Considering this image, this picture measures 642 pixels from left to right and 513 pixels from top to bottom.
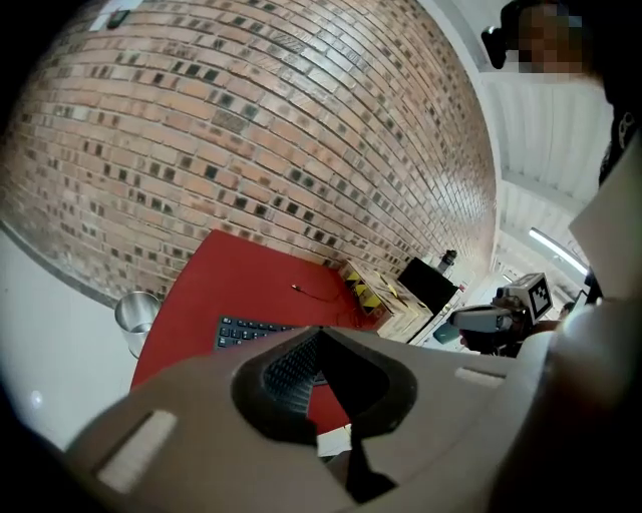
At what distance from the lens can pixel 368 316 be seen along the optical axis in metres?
0.564

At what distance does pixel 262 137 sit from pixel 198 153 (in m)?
0.222

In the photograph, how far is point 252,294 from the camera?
0.358 m

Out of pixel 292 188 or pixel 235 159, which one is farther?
pixel 292 188

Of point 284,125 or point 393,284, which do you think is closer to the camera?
point 284,125

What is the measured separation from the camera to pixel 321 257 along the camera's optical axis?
0.765 m

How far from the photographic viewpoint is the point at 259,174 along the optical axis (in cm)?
47.6

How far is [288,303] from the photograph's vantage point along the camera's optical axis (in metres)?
0.401

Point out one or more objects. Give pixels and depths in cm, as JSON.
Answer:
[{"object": "keyboard", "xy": [246, 330], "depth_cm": 24.1}]

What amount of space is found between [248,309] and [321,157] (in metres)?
0.554

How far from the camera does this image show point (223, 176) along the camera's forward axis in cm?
43.4

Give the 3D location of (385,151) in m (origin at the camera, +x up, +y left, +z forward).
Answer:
(0.460, -0.295, 0.576)

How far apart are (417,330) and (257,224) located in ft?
3.787

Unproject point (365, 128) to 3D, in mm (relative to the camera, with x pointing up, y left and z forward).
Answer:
(507, -184, 497)

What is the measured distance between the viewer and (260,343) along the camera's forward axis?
7.1 centimetres

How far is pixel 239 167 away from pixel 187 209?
9.77 inches

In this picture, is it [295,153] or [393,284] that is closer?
[295,153]

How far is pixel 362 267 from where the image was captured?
888mm
